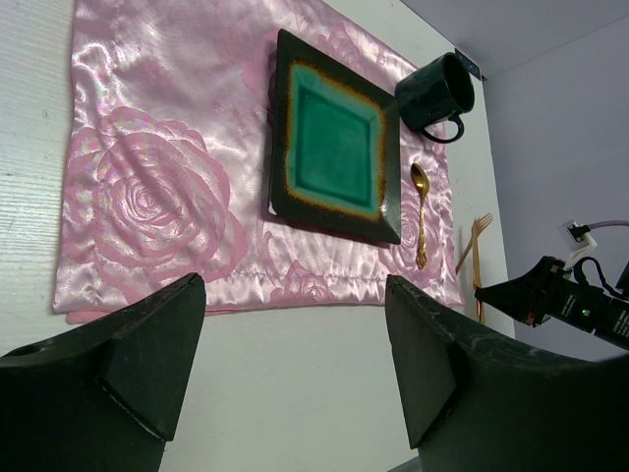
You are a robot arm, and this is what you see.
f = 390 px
depth of the gold handle located at (420, 260)
[cm] Roughly is fine. Number only.
55
Must the end effector translate rightward to align with the gold handle located at (420, 260)?
Yep.
